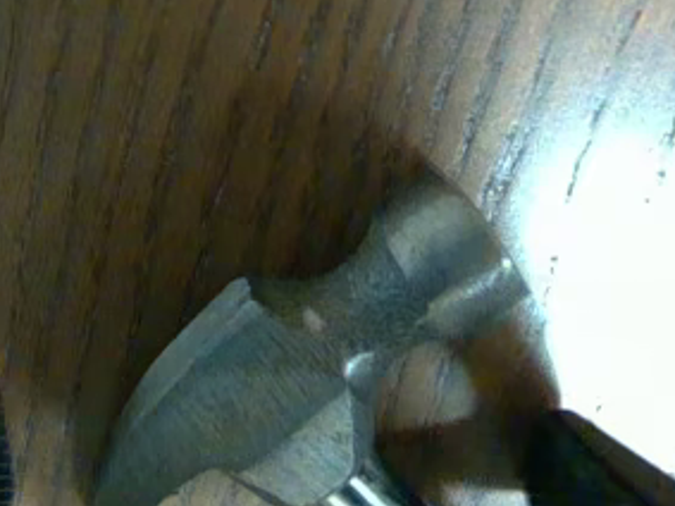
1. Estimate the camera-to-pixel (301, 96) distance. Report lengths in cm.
8.1 centimetres.
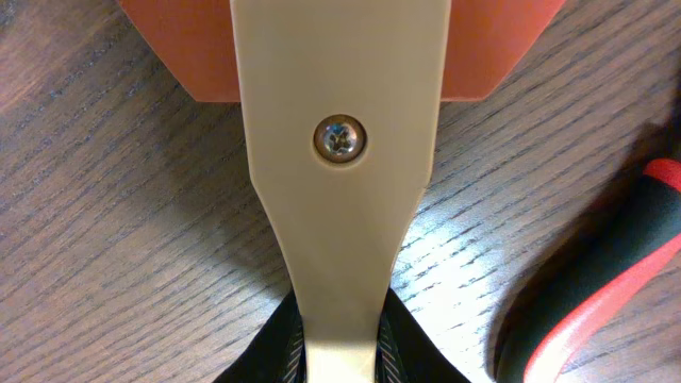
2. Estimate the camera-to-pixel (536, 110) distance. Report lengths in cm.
7.4 centimetres.
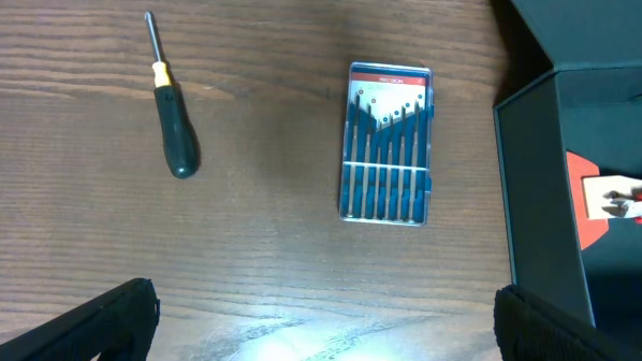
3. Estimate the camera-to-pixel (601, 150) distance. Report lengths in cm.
29.4 centimetres.
